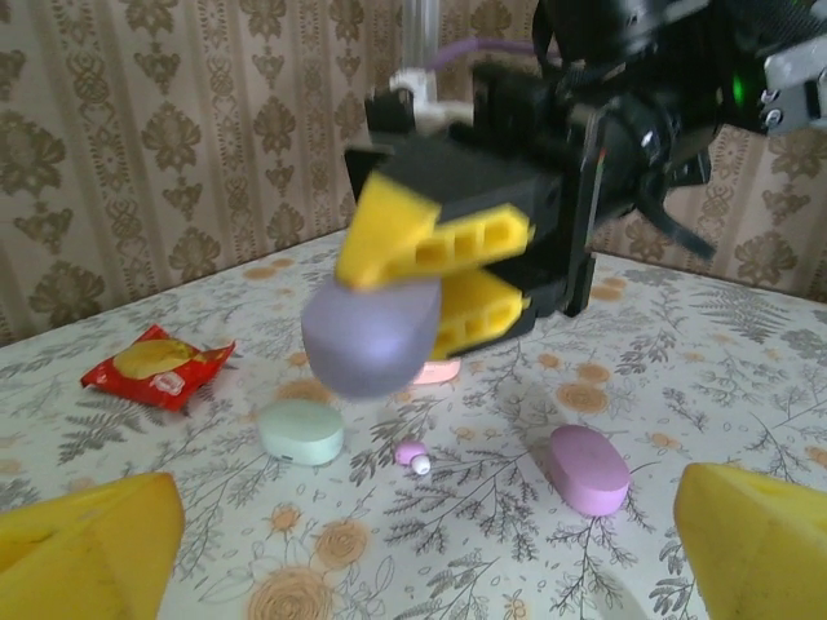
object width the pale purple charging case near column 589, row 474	44 mm
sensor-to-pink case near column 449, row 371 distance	413 mm
